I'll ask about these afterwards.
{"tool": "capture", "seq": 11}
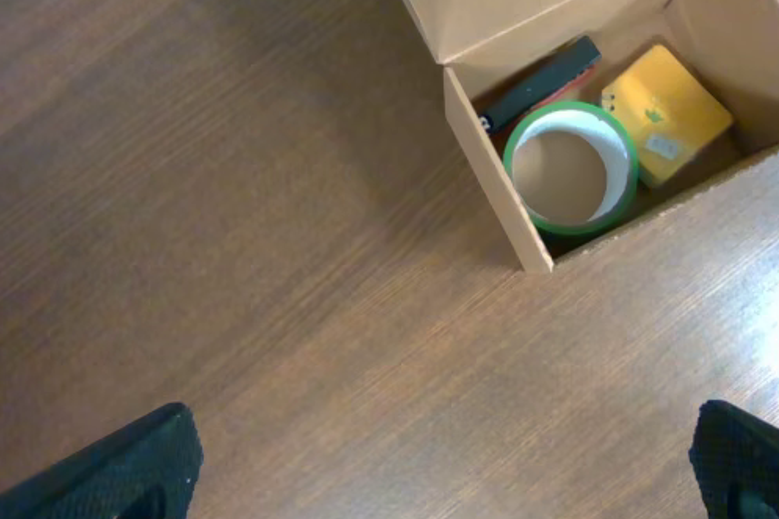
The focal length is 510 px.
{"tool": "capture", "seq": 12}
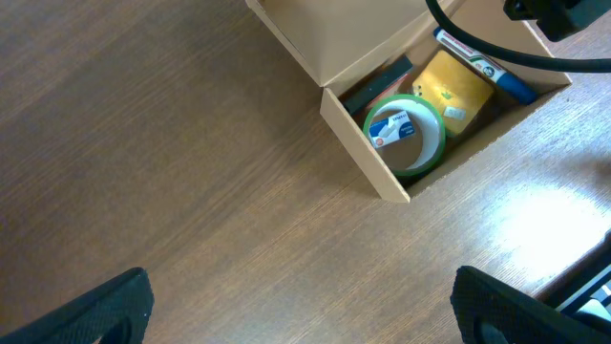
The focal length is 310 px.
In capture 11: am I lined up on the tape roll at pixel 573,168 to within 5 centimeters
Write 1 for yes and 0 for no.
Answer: 0
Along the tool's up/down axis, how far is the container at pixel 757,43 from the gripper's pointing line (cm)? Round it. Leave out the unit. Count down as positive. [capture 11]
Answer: -5
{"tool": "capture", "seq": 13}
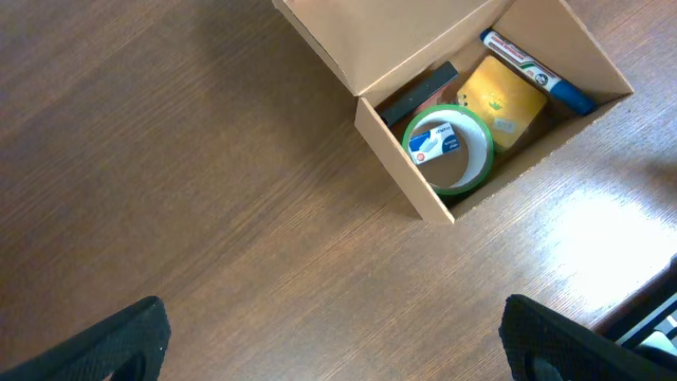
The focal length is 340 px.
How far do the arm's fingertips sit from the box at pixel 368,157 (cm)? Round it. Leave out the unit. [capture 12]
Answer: 22
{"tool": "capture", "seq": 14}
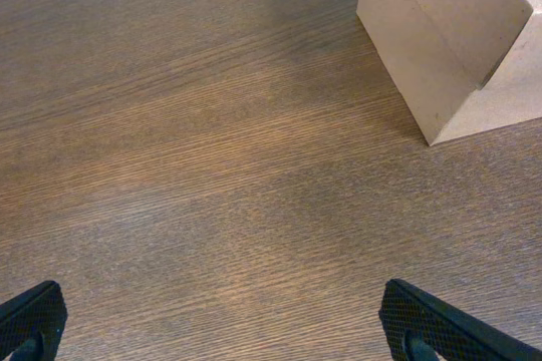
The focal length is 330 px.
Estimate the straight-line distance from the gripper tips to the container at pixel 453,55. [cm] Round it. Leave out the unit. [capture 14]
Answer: 17
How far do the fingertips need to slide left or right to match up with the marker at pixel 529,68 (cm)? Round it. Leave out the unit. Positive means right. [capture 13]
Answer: +19
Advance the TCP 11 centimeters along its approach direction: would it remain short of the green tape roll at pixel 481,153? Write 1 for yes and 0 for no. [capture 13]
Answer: 1
